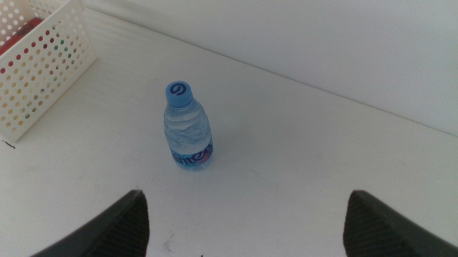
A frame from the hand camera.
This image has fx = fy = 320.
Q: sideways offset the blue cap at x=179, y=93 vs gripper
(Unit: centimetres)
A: My estimate is 6.8 cm left.
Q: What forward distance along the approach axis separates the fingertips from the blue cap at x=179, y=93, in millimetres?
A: The blue cap at x=179, y=93: 282 mm.
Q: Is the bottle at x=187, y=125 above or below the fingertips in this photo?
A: In the photo, the bottle at x=187, y=125 is above the fingertips.
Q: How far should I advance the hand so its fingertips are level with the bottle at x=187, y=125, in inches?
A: About 11.8 in, forward only.
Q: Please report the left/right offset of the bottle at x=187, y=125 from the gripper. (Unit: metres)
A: Something like 0.063 m left.
